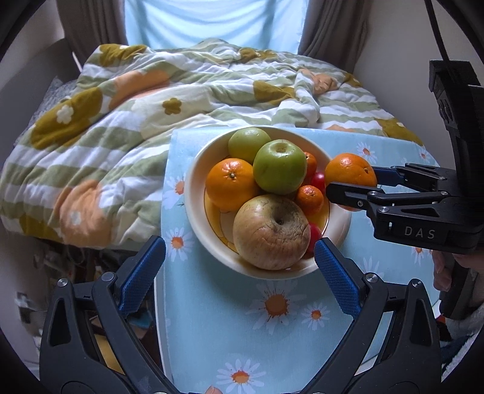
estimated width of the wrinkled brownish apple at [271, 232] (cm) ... 7.0
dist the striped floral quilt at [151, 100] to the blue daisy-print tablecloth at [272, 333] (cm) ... 68.0
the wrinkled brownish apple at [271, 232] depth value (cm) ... 14.3
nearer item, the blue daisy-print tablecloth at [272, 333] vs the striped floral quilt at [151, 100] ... blue daisy-print tablecloth
